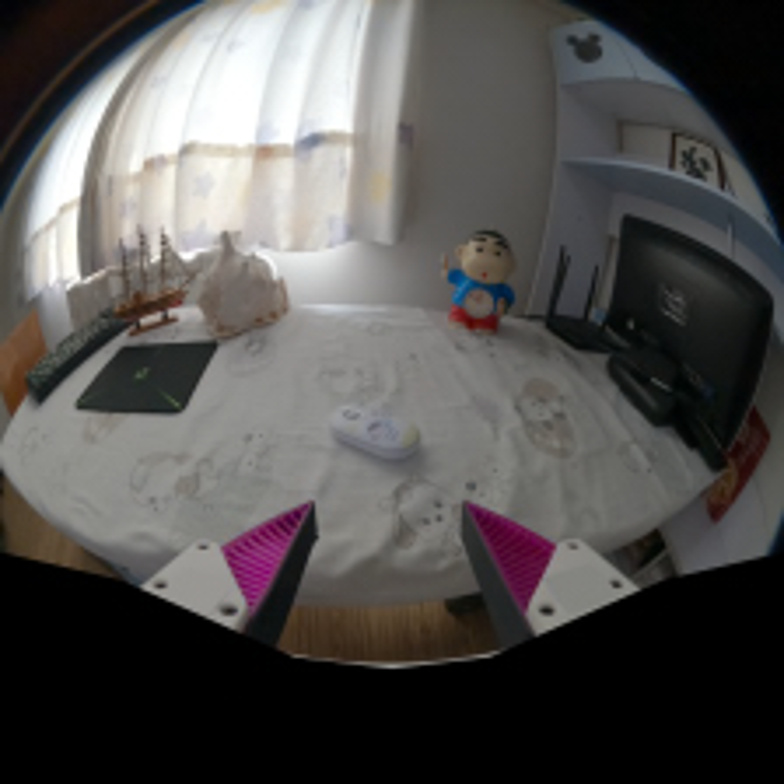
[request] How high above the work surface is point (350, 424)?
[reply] 1.7 centimeters
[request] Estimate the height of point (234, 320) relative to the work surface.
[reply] 2.9 centimeters
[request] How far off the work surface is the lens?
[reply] 24.3 centimeters
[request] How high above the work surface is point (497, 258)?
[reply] 17.0 centimeters
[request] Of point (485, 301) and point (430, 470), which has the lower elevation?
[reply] point (430, 470)
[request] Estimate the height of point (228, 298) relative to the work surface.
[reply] 6.9 centimeters
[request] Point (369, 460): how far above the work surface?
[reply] 0.0 centimeters
